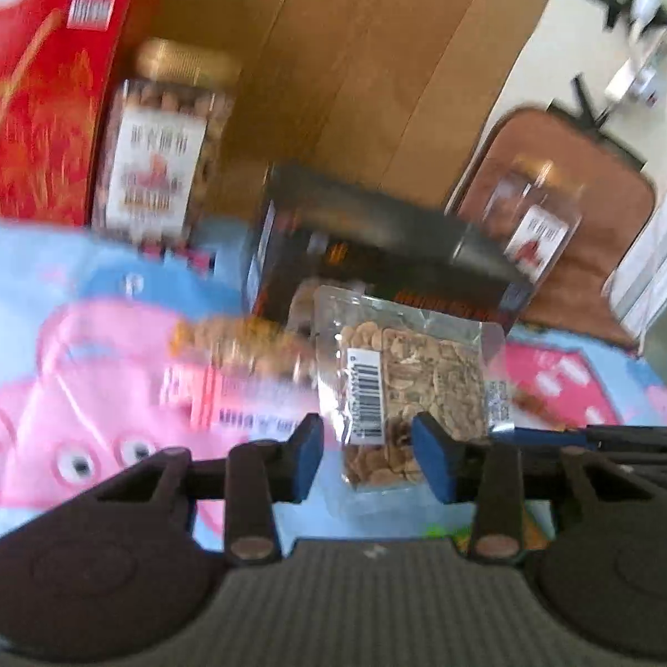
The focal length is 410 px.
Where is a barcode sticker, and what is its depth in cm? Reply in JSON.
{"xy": [365, 377], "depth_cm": 16.1}
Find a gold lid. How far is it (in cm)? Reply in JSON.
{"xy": [164, 60], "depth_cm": 21.2}
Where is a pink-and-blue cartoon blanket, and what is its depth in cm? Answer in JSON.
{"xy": [44, 329], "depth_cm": 18.1}
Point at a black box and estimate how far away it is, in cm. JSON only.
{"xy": [322, 229], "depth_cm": 22.2}
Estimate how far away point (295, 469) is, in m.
0.094
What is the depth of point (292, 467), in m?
0.095
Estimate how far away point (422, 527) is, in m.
0.191
